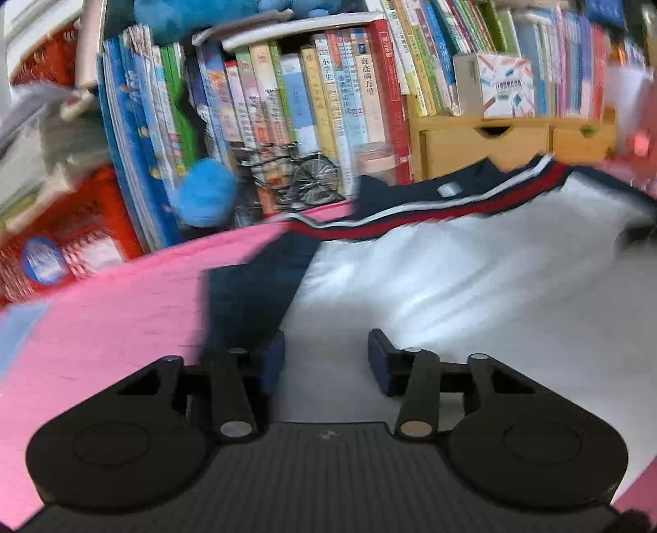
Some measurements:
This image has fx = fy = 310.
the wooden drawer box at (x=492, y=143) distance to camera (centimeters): 34.7
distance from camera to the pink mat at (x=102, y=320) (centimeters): 23.7
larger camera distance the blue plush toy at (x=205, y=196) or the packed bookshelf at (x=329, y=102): packed bookshelf
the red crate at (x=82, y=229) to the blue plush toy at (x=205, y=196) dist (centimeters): 16.9
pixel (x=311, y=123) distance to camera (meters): 0.350
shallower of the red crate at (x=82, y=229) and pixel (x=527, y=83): red crate at (x=82, y=229)
